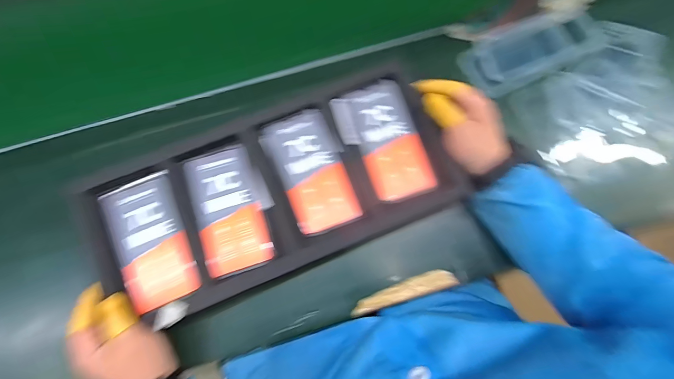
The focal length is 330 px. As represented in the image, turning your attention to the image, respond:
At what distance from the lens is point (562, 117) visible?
504 mm

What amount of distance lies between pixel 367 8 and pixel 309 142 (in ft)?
1.406

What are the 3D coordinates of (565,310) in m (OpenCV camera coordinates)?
(0.275, 0.145, 0.396)

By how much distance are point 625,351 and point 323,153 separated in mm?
356

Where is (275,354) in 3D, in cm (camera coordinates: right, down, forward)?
(-10.7, 28.7, 57.2)

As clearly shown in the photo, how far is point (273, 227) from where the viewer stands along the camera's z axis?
43.4 cm

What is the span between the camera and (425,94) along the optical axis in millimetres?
446

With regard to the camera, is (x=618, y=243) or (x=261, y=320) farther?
(x=261, y=320)

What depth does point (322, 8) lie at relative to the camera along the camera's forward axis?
763 mm

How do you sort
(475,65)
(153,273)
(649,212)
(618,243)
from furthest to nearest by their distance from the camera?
(649,212) > (475,65) > (153,273) > (618,243)

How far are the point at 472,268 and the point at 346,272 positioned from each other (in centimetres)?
18.1

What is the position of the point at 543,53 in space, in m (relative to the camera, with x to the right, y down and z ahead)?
(0.345, -0.227, 0.550)

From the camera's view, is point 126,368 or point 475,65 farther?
point 475,65

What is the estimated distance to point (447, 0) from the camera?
587 millimetres

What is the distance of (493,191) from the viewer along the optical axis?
42.3 centimetres

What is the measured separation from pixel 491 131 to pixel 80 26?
806 mm

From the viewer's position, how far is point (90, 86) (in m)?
0.705

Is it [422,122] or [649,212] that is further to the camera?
[649,212]

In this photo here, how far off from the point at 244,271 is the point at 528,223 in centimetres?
36.2

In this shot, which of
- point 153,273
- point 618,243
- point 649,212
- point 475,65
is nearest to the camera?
point 618,243

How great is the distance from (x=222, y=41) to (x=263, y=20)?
11.4cm

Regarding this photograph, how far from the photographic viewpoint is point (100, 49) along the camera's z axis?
70.3cm

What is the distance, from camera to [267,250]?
0.430m
